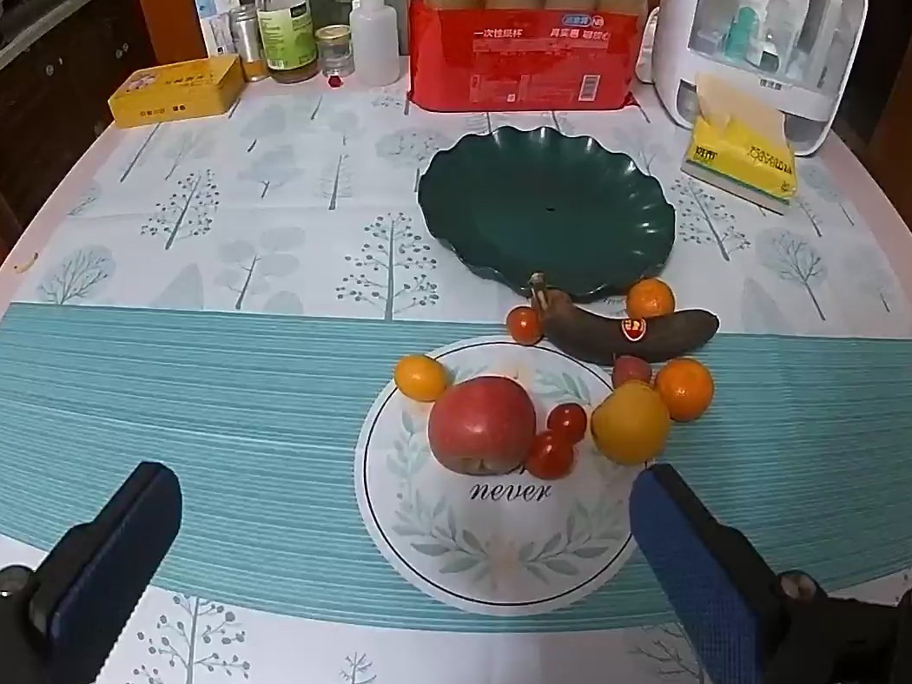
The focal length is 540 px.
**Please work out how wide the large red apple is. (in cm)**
6.4 cm.

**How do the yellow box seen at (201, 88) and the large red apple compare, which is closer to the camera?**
The large red apple.

